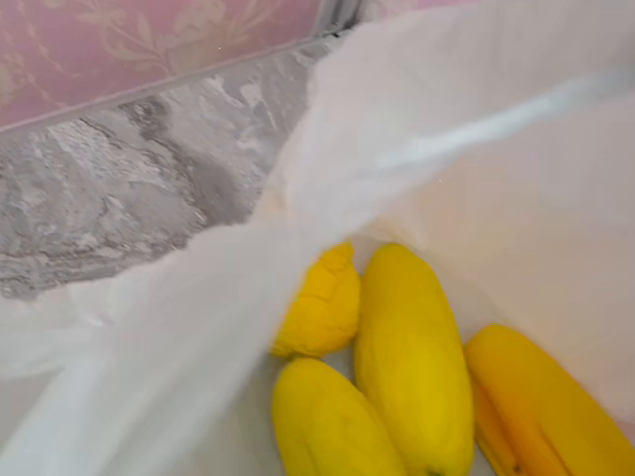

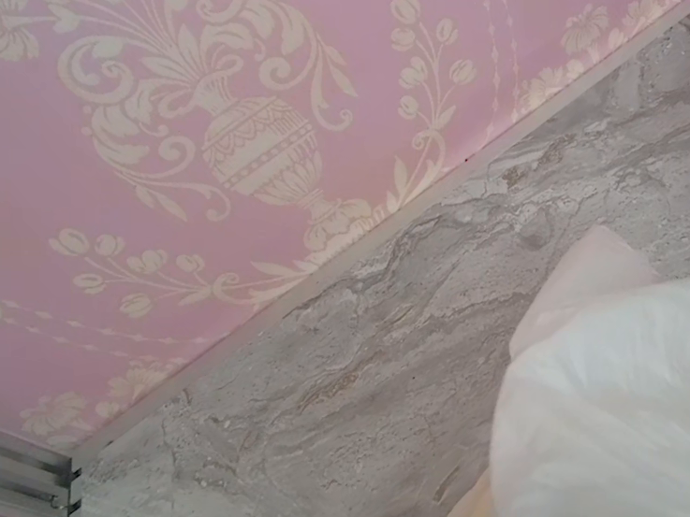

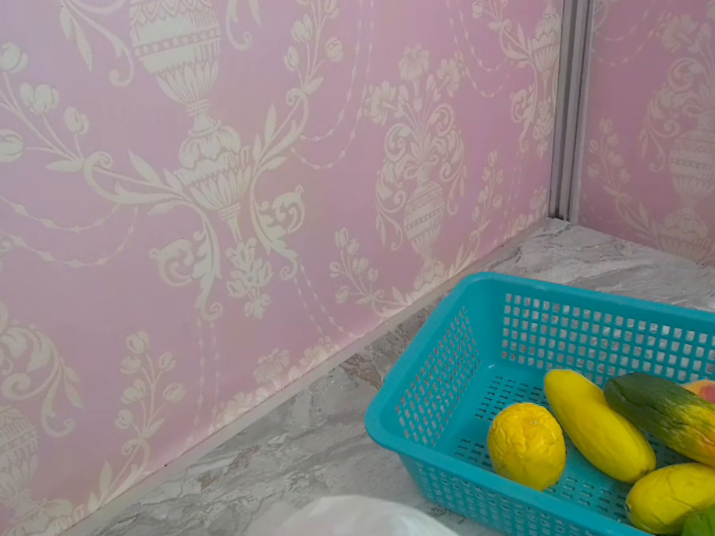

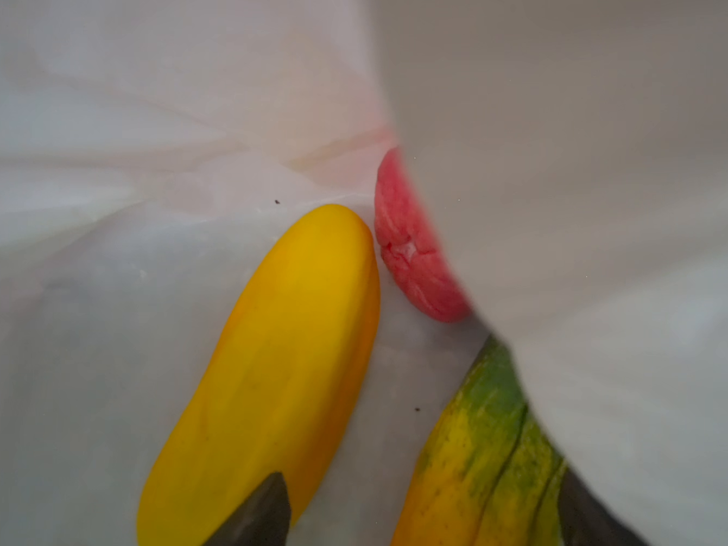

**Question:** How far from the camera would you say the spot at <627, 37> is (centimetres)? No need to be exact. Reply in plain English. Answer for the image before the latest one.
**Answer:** 80 cm from the camera.

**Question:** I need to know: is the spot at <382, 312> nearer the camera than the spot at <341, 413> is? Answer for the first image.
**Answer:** No.

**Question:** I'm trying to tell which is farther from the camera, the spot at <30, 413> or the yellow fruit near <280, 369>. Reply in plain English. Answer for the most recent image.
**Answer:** The spot at <30, 413> is further away.

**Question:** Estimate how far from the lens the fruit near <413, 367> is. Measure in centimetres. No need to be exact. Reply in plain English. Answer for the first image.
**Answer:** It's roughly 35 cm from the lens.

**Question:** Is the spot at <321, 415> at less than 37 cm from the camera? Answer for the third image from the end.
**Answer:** No.

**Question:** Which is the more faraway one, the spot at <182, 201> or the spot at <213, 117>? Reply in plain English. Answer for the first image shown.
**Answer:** The more distant is the spot at <213, 117>.

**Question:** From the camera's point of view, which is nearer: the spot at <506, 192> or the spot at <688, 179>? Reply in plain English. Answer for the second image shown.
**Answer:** The spot at <688, 179>, by the look of it.

